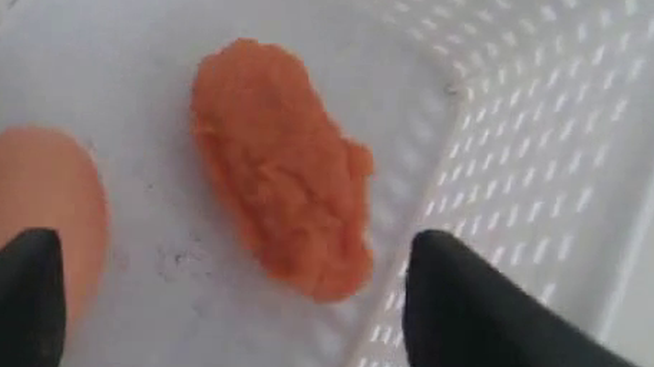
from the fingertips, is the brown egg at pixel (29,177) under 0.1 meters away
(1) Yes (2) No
1
